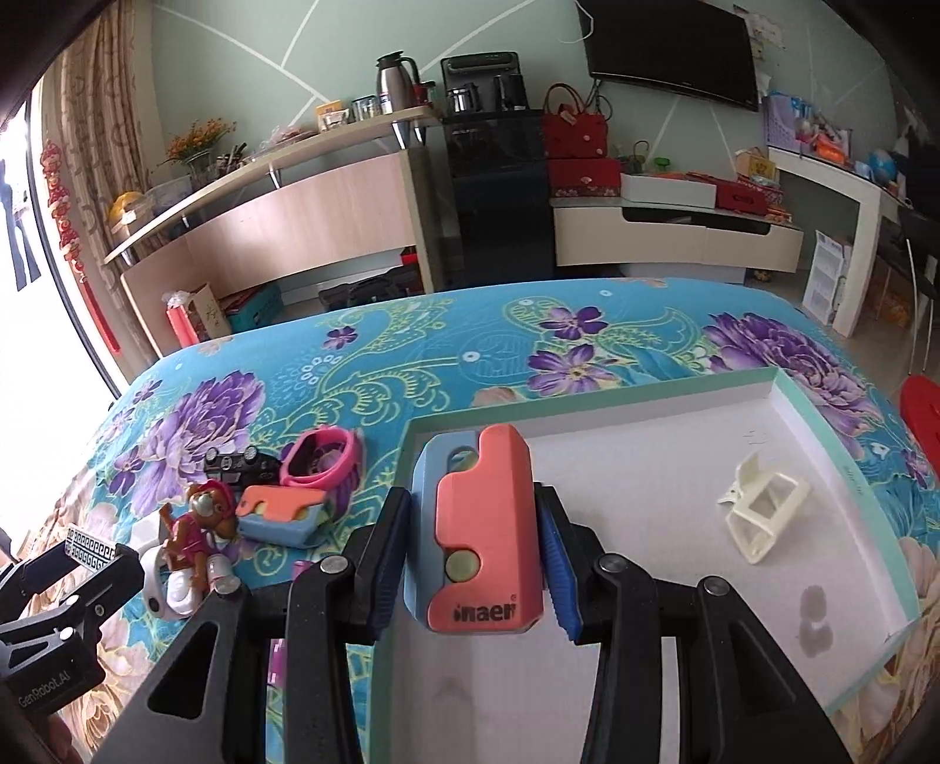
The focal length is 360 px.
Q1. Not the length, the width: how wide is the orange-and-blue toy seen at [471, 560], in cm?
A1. My estimate is 3.7 cm.

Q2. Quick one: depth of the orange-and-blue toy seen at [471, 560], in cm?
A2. Around 9.1 cm.

